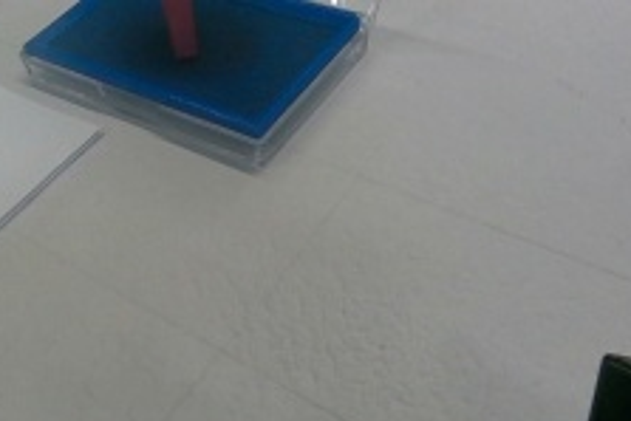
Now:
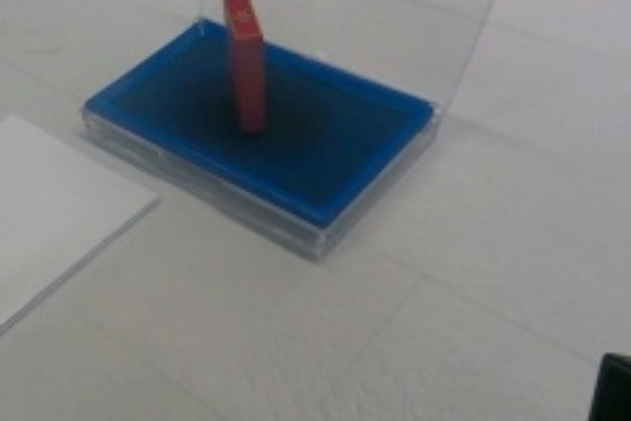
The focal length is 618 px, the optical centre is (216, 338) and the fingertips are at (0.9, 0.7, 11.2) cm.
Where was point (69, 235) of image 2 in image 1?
[16, 173]
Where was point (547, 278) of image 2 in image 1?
[476, 166]
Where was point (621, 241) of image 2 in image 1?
[546, 127]
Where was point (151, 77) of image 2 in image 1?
[85, 16]
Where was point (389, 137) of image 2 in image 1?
[318, 48]
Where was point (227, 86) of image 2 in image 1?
[159, 16]
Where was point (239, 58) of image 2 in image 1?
out of view
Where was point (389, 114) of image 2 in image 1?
[316, 27]
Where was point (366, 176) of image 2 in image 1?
[297, 87]
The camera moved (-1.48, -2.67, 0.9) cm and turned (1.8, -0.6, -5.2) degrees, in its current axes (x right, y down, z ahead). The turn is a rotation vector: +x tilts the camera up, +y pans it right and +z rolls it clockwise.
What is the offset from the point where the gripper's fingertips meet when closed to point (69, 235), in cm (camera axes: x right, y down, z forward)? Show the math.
Match in image 1: (16, 173)
Lens distortion: small
With the camera's turn undone = (16, 173) rotated by (-1.8, 0.6, 5.2) degrees = (39, 177)
Disparity in y = 177 − 235 = -58 px
Pixels from centre = 177 − 338 = -161 px
Depth = (focal length × move down − pixels from centre × move ahead) ÷ disparity = (618 × (-2.67) − (-161) × 0.9) ÷ (-58) = (-1650.06 − (-144.9)) ÷ (-58) = -1505.16 ÷ (-58) = 26.0 cm
Right of the camera = (x − centre x) × depth ÷ focal length = (69 − 216) × 26.0 ÷ 618 = -6.2 cm
Down from the camera = (y − centre y) × depth ÷ focal length = (235 − 338) × 26.0 ÷ 618 = -4.3 cm
Offset = (right, down, depth) − fingertips = (-6.2, -4.3, 26.0) − (0.9, 0.7, 11.2) = (-7.1, -5.0, 14.8) cm
If I closed now, would that point be between the fingertips? no
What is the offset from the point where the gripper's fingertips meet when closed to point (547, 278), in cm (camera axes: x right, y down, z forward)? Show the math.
Match in image 1: (476, 166)
Lens distortion: small
With the camera's turn undone = (476, 166) rotated by (-1.8, 0.6, 5.2) degrees = (495, 210)
Disparity in y = 210 − 278 = -68 px
Pixels from centre = 210 − 338 = -128 px
Depth = (focal length × move down − pixels from centre × move ahead) ÷ disparity = (618 × (-2.67) − (-128) × 0.9) ÷ (-68) = (-1650.06 − (-115.2)) ÷ (-68) = -1534.86 ÷ (-68) = 22.6 cm
Right of the camera = (x − centre x) × depth ÷ focal length = (547 − 216) × 22.6 ÷ 618 = 12.1 cm
Down from the camera = (y − centre y) × depth ÷ focal length = (278 − 338) × 22.6 ÷ 618 = -2.2 cm
Offset = (right, down, depth) − fingertips = (12.1, -2.2, 22.6) − (0.9, 0.7, 11.2) = (11.2, -2.9, 11.4) cm
If I closed now, would that point be between the fingertips? no
